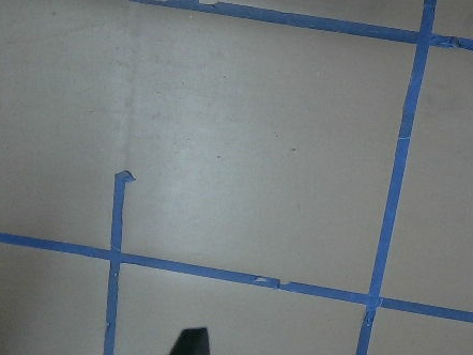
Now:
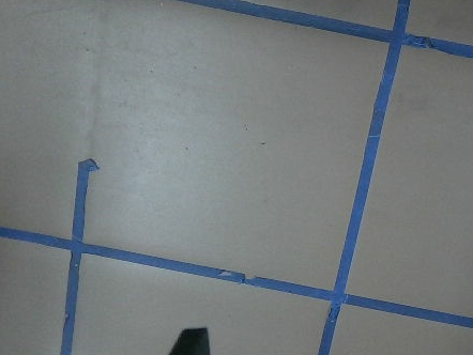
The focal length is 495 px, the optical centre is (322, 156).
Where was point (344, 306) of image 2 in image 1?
[379, 309]
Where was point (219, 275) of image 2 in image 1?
[255, 281]
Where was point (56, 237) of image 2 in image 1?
[95, 248]
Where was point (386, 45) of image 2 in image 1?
[413, 46]
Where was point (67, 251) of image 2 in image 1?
[106, 261]
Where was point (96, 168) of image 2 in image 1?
[132, 179]
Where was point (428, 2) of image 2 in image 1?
[454, 2]
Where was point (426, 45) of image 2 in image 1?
[454, 45]
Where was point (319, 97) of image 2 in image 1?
[348, 102]
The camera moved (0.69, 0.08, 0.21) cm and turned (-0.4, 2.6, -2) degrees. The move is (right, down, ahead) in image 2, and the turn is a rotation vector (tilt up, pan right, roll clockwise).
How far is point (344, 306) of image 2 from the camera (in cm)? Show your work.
Same point in image 1: (379, 309)
Lens distortion: small
With the camera's turn undone = (379, 309) rotated by (0.4, -2.6, 2) degrees = (351, 306)
Parallax in x = 351 - 344 = 7 px, too small to triangulate
Estimated depth ≈ 47.2 cm
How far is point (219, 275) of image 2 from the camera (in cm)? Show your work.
Same point in image 1: (255, 281)
Lens distortion: small
With the camera's turn undone = (255, 281) rotated by (0.4, -2.6, 2) degrees = (228, 275)
Parallax in x = 228 - 219 = 9 px, too small to triangulate
Estimated depth ≈ 46.7 cm
